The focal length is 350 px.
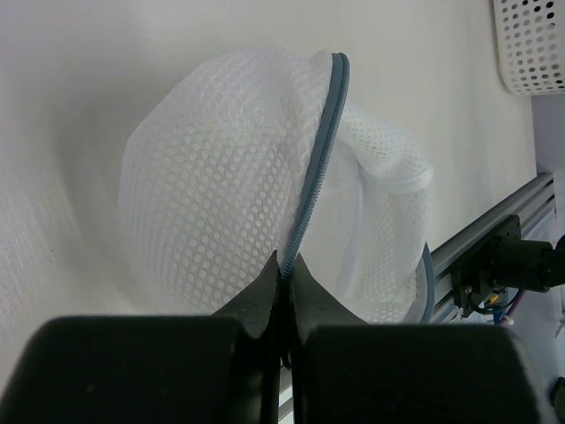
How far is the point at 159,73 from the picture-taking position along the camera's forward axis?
7.46 inches

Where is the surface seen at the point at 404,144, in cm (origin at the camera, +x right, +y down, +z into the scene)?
(6.2, -3.7, 18.3)

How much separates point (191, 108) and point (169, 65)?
0.057m

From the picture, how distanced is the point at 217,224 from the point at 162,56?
0.106m

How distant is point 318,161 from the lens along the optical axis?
125 millimetres

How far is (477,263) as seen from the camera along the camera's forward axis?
423 mm

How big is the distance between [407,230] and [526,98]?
0.509 m

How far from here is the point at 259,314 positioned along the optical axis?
0.080 meters

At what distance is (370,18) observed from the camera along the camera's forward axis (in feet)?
0.982

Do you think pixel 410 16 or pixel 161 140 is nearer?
pixel 161 140

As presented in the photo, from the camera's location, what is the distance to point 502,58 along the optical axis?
45.5 centimetres

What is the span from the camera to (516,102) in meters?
0.515

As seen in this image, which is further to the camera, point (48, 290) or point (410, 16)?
point (410, 16)

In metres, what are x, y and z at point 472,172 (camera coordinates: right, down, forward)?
(0.232, -0.051, 0.431)

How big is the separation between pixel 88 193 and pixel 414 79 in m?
0.311

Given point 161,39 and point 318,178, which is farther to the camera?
point 161,39

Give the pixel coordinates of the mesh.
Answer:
[221,177]

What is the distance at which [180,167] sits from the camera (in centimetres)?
15.3
